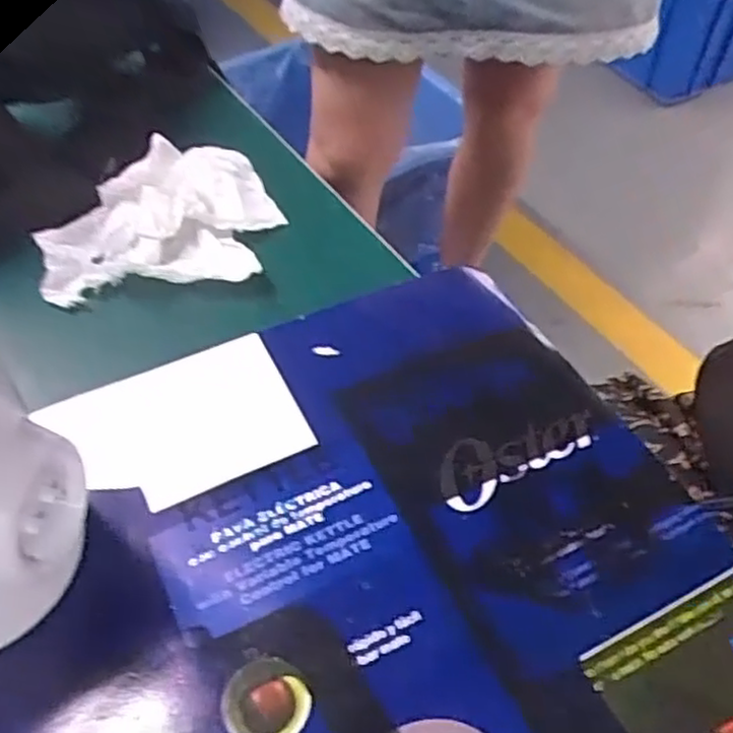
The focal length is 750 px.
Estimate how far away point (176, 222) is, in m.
0.307
